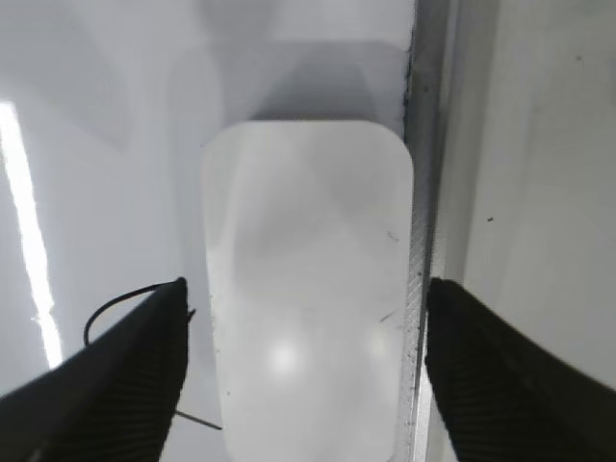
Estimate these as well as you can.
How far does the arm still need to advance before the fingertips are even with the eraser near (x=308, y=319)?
2.3 centimeters

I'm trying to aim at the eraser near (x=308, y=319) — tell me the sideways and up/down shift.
right by 0.1 centimeters, down by 2.0 centimeters

